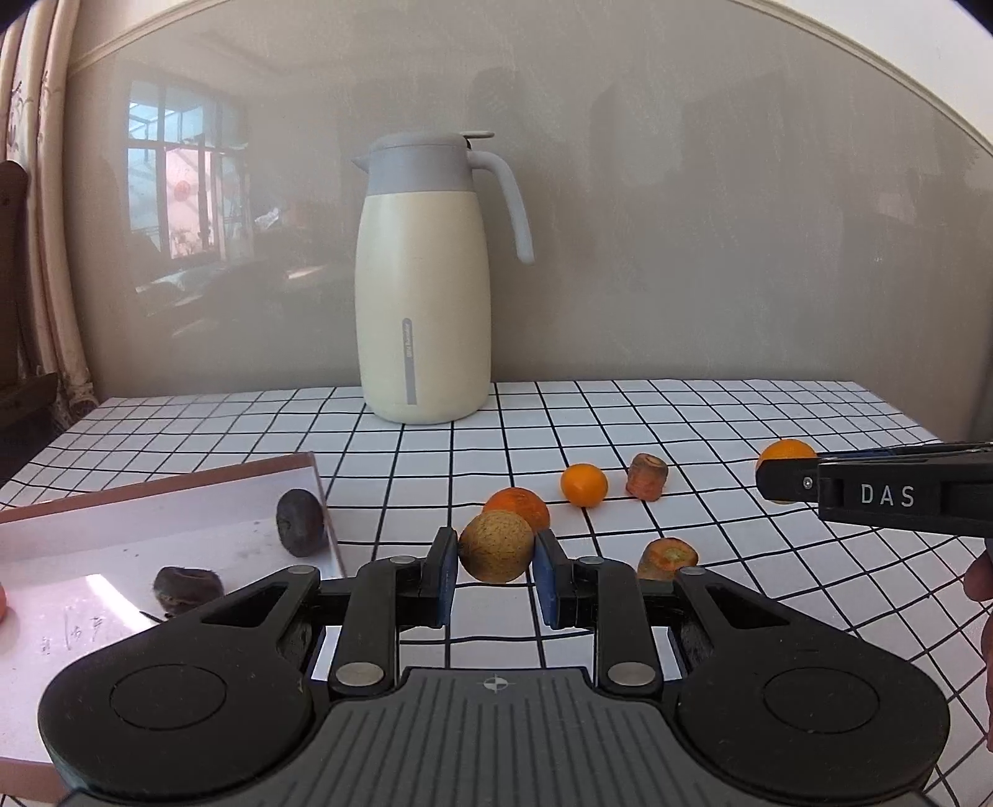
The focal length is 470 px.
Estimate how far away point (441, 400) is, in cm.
42.9
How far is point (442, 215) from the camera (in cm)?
36.8
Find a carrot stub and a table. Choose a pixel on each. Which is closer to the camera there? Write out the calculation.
Carrot stub: pixel (646, 477), depth ≈ 32.4 cm
Table: pixel (714, 408), depth ≈ 48.1 cm
Comparison: 32.4 < 48.1
Closer to the camera: carrot stub
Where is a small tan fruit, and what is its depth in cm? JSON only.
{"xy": [498, 545], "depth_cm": 13.5}
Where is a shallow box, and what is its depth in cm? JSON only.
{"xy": [187, 480], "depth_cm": 26.7}
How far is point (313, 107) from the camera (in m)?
0.41
